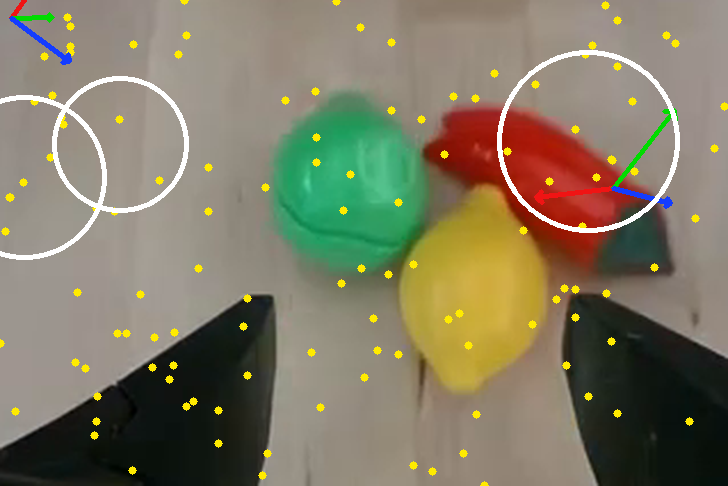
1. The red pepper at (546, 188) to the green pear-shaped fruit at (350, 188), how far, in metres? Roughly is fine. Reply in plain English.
Just about 0.06 metres.
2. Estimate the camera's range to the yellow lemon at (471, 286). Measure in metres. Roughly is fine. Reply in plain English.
Its depth is about 0.20 metres.
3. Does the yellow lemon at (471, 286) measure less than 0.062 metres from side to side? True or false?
true
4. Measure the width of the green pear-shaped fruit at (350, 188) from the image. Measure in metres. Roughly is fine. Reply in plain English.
Probably around 0.05 metres.
